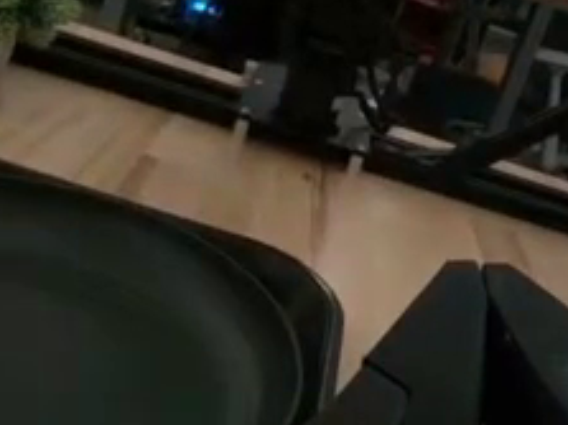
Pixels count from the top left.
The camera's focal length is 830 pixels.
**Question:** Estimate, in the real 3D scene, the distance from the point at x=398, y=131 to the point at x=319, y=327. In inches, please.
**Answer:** Approx. 19 in.

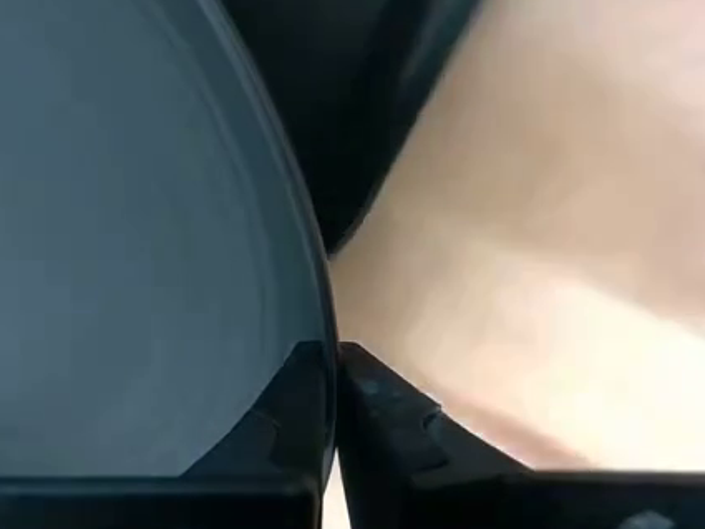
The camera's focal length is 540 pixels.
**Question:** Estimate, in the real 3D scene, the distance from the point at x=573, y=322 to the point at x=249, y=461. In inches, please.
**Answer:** Approx. 5 in.

